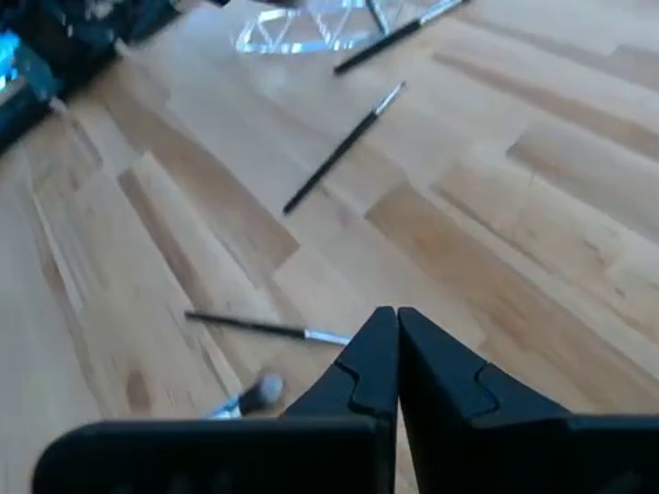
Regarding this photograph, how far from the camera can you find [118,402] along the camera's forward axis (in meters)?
0.320

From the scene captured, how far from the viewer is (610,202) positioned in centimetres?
24.0

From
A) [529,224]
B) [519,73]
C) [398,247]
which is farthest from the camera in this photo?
[519,73]

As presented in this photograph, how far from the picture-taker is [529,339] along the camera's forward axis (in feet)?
0.739

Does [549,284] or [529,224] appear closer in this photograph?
[549,284]

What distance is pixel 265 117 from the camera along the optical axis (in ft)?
1.325

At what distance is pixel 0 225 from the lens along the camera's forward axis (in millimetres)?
504

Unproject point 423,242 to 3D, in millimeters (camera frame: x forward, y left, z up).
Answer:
(278, -60, 3)

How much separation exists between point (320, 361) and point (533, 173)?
17.5 centimetres

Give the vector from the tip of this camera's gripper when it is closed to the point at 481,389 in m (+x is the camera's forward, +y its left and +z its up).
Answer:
(-0.043, -0.005, -0.003)

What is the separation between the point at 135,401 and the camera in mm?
314

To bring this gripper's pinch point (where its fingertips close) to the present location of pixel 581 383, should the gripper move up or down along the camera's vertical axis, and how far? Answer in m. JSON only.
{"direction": "down", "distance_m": 0.048}

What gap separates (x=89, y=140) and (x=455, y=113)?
0.408 m

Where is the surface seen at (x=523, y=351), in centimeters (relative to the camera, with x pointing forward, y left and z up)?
(22.4, -10.1, -5.4)

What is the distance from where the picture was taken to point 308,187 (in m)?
0.340

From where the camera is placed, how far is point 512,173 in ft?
0.899

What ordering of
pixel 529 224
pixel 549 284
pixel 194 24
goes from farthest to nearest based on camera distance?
pixel 194 24 > pixel 529 224 > pixel 549 284

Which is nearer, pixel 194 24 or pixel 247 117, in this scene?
pixel 247 117

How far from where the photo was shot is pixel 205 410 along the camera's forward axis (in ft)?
0.944

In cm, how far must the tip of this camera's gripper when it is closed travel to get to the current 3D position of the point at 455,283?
15.9

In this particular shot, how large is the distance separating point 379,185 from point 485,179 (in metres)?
0.073

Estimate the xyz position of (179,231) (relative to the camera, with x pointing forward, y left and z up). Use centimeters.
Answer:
(38.0, 12.4, 1.3)

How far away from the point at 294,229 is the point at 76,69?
0.437 metres

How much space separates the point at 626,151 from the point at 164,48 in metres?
0.511

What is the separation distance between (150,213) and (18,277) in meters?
0.154

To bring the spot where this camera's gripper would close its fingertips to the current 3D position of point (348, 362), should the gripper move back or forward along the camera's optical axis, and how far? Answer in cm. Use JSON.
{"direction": "back", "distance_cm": 3.4}

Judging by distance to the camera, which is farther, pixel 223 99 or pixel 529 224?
pixel 223 99
